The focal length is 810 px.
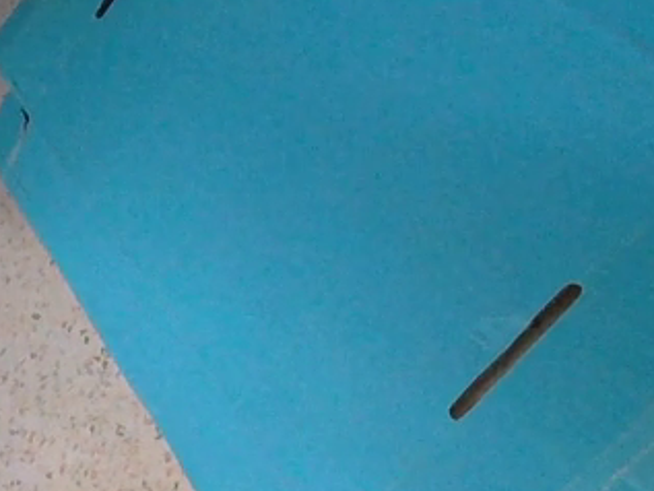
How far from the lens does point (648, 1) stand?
0.619 ft

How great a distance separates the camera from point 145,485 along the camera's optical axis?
231 mm

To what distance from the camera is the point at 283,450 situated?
20.7cm

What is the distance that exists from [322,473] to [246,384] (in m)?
0.035

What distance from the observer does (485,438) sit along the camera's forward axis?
0.180m

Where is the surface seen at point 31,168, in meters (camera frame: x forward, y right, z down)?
(0.298, -0.109, -0.029)

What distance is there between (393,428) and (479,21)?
0.104 metres

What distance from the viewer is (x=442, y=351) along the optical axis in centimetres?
19.1

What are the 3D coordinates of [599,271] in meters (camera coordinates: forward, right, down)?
(0.177, 0.059, 0.006)

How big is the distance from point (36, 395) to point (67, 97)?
0.107m

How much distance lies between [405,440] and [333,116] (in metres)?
0.092

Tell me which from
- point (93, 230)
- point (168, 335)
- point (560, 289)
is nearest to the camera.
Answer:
point (560, 289)

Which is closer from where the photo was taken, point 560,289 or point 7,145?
point 560,289

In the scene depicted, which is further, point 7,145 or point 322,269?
point 7,145

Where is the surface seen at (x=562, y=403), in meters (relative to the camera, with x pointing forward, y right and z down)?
(0.174, 0.050, 0.034)

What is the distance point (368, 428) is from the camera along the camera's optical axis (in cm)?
19.6

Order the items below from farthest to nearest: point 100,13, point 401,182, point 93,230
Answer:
point 100,13, point 93,230, point 401,182

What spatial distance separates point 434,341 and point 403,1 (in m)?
0.094

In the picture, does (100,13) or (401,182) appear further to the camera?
(100,13)

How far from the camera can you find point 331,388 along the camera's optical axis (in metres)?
0.205

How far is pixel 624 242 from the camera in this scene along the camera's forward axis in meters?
0.177

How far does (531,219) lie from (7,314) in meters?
0.193

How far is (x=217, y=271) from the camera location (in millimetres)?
235
